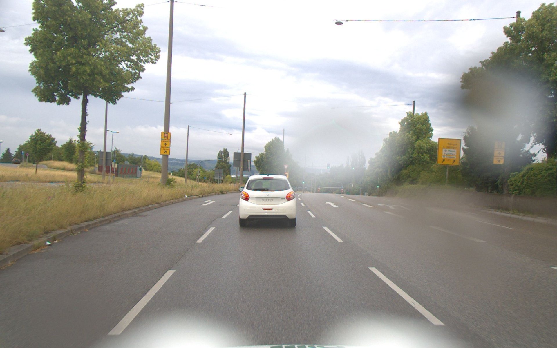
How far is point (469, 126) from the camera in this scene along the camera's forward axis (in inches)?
1353

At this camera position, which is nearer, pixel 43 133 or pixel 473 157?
pixel 473 157

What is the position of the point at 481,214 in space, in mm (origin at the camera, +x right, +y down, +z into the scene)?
(9491, 1980, 22397)

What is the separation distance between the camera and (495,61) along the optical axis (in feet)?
84.8

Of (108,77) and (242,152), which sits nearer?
(108,77)

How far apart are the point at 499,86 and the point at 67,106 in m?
22.0

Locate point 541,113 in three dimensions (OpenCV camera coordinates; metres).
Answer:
(13.17, -2.79, 23.88)

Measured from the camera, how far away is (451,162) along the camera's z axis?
3588 cm

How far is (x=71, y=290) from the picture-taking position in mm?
6160

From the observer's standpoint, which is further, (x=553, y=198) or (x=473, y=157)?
(x=473, y=157)

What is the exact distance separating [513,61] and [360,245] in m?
20.9

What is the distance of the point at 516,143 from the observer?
30343 millimetres

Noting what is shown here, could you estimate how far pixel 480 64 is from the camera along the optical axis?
2717cm

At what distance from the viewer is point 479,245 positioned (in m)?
10.6

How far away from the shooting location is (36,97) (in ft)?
56.8

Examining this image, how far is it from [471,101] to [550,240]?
581 inches

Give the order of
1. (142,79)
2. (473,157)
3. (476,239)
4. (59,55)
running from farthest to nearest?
1. (473,157)
2. (142,79)
3. (59,55)
4. (476,239)

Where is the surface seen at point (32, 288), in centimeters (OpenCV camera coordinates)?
(-325, 145, 607)

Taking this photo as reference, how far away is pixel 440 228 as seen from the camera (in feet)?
45.2

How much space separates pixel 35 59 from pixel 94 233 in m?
8.24

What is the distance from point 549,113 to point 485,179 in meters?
7.67

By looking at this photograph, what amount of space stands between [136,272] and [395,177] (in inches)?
1964

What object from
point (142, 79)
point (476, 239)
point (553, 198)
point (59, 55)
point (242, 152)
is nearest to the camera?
point (476, 239)
